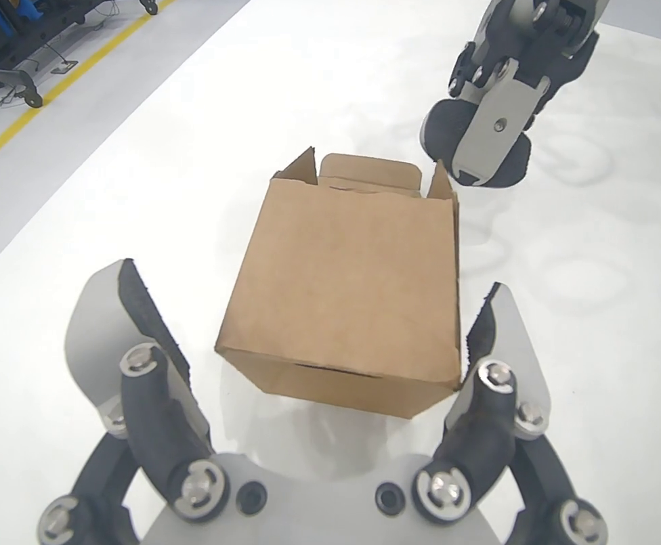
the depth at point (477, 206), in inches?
Maybe 9.4 inches.
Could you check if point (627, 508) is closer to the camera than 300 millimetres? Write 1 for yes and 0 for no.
1
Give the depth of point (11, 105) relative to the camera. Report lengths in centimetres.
I'd estimate 148.5 centimetres.
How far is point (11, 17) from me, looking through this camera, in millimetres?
Roughly 1463 millimetres from the viewpoint.
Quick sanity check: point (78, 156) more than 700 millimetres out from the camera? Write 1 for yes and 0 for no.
1
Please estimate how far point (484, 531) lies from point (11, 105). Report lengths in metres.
Somewhere around 2.346 metres.
